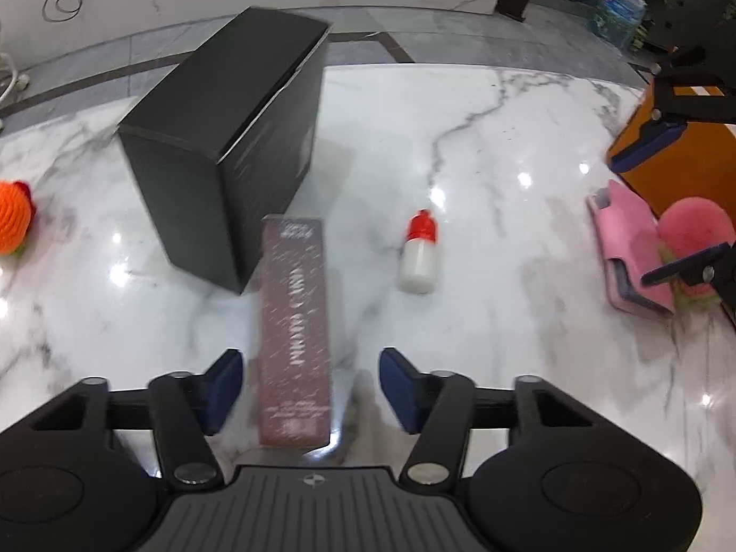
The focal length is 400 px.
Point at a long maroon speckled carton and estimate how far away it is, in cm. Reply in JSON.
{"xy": [294, 334], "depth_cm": 13.5}
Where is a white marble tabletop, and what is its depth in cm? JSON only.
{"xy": [497, 163], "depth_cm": 26.9}
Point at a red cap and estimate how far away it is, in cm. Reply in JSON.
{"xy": [422, 227], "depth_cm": 21.2}
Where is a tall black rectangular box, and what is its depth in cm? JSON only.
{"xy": [226, 147], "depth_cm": 11.7}
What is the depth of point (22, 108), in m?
0.819
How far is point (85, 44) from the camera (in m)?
0.944
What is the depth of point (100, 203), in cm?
21.8
